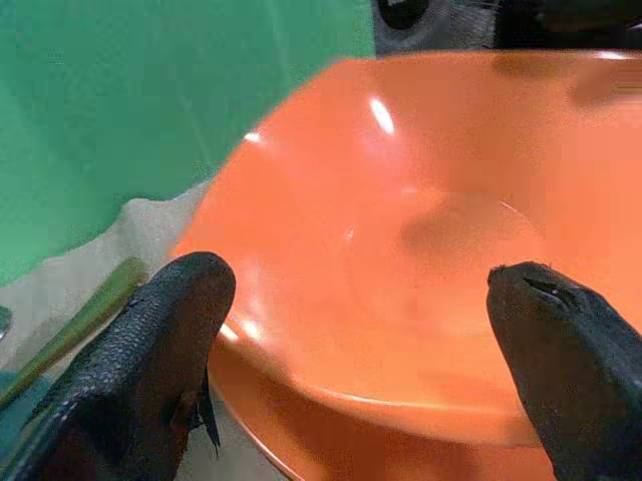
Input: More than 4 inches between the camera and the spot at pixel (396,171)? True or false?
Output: true
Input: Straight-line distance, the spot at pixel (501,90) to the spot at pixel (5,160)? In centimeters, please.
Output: 27.4 centimeters
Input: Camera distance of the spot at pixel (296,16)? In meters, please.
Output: 0.286 meters
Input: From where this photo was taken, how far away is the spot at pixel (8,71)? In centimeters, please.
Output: 21.5 centimeters
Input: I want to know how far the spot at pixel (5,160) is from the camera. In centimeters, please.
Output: 23.3 centimeters
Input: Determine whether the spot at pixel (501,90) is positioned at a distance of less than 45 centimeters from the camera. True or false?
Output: true
